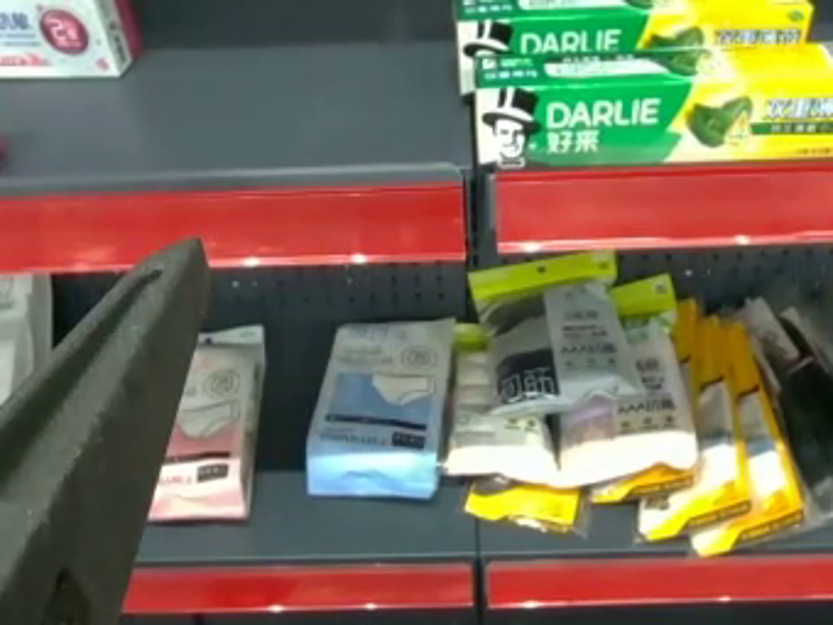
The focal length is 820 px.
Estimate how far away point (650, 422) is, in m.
0.708
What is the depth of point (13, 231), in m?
0.420
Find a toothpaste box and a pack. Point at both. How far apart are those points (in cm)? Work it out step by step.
Toothpaste box: pixel (33, 15), depth: about 46.9 cm
Pack: pixel (376, 430), depth: about 75.4 cm
Gap across the image: about 33.2 cm
Depth gap = 75.4 - 46.9 = 28.5 cm
Distance = sqrt(gap across the image^2 + depth gap^2) = sqrt(33.2^2 + 28.5^2) = 43.8 cm
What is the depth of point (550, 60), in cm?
39.0
